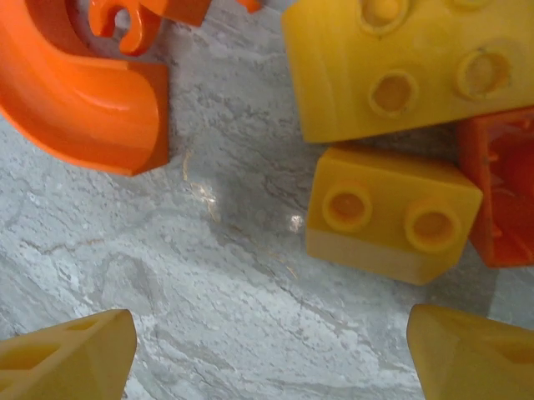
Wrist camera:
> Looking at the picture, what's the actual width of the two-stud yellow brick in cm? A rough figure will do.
3 centimetres
